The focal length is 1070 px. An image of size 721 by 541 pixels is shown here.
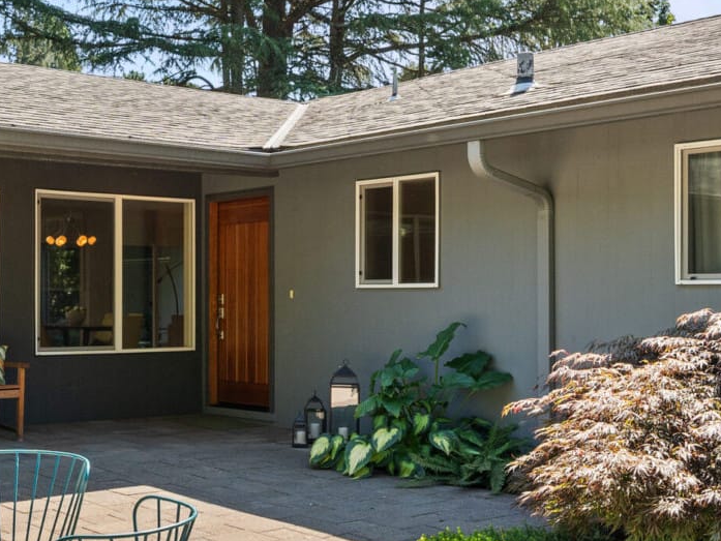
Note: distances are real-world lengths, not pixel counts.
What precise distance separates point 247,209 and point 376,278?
1.93m

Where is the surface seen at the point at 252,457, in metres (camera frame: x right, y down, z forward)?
(-0.85, 1.47, 8.32)

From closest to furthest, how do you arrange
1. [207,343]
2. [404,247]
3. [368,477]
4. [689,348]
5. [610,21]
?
[689,348]
[368,477]
[404,247]
[207,343]
[610,21]

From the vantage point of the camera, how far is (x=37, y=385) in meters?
9.52

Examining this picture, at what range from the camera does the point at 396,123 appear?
8.46 m

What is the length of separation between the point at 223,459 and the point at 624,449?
4.02 metres

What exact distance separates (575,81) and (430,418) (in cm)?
257

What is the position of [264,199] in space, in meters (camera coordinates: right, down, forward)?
(-0.95, -0.69, 10.44)

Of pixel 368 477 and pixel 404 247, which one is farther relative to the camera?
pixel 404 247

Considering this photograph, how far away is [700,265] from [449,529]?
2.48 meters

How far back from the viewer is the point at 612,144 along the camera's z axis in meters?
7.62

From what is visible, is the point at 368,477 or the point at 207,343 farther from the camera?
the point at 207,343

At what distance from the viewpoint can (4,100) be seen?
8611 millimetres

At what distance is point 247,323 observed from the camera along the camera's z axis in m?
10.6

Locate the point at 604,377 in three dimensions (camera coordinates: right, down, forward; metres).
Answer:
(1.16, 0.52, 5.40)

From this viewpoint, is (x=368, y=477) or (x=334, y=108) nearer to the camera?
(x=368, y=477)

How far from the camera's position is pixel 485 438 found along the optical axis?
7895 mm

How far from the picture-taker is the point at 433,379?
854 cm

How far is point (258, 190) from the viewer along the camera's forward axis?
10469 mm

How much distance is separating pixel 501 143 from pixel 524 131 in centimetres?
90

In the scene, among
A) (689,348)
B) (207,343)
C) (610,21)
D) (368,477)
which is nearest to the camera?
(689,348)

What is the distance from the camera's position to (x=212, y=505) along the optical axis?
644cm

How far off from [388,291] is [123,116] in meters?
2.93
